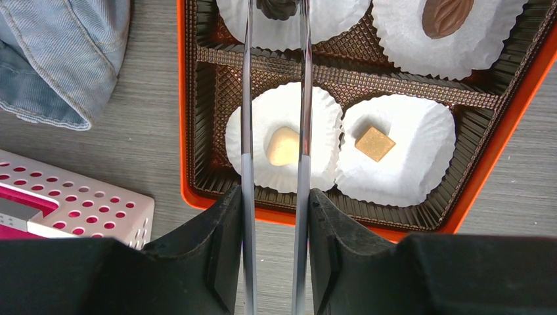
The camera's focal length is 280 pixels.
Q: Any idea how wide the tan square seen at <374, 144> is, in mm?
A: Roughly 23 mm.
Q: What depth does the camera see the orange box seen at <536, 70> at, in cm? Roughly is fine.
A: It's roughly 15 cm from the lens.
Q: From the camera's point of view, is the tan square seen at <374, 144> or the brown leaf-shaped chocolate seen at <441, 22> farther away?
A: That would be the tan square.
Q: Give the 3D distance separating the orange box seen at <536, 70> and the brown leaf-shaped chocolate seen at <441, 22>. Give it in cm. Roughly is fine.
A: 6 cm or so.
